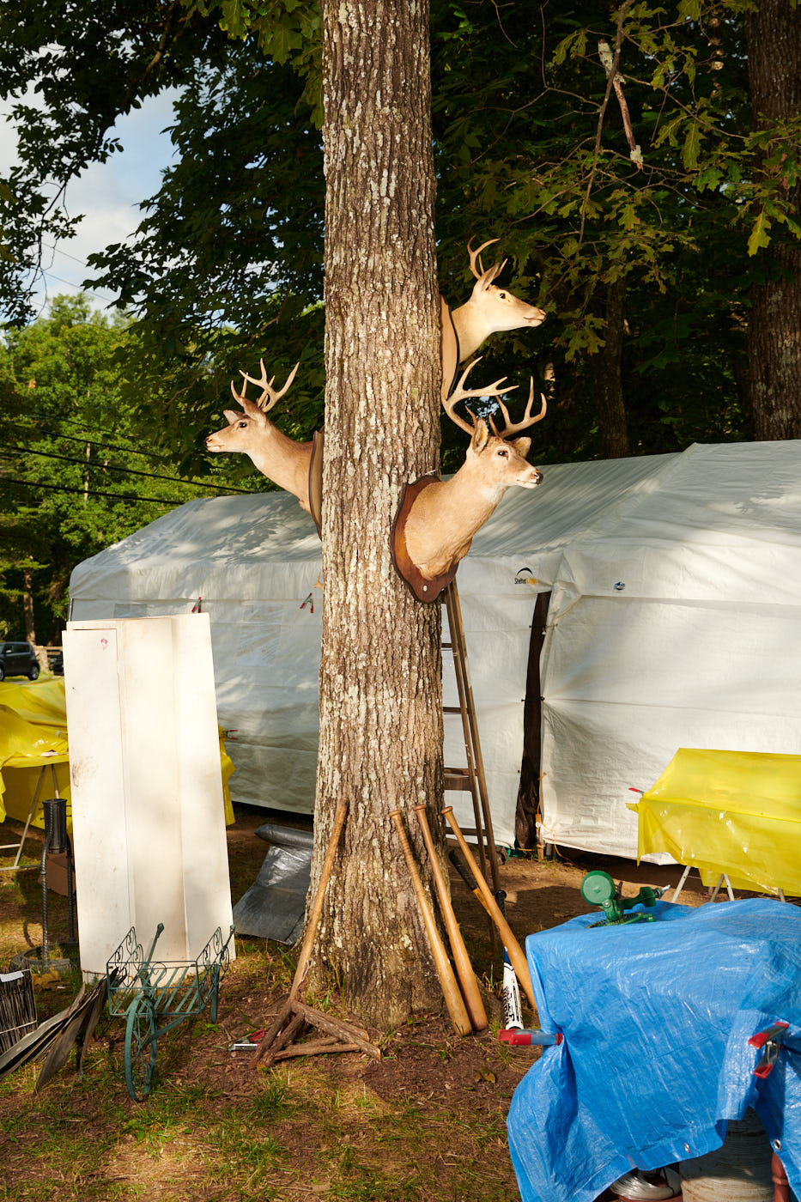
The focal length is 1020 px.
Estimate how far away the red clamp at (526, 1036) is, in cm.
269.1
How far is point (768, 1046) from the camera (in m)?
2.267
